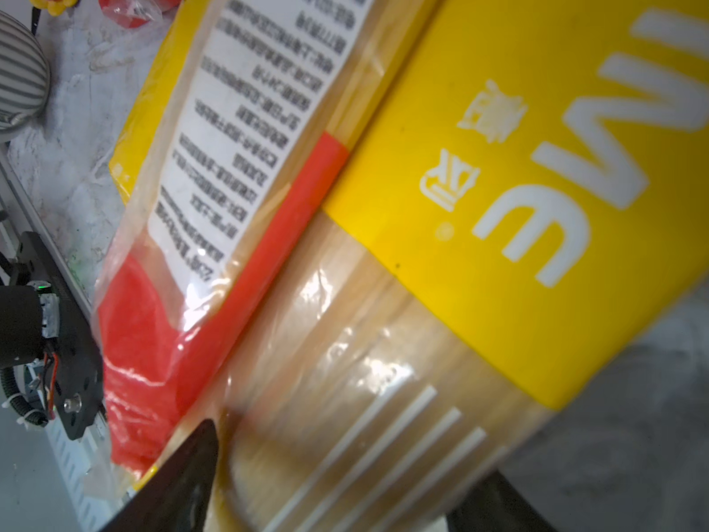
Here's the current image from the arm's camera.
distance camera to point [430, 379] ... 62 mm.
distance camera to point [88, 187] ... 236 mm.
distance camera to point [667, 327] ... 92 mm.
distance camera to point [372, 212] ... 66 mm.
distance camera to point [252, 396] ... 78 mm.
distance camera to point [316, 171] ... 64 mm.
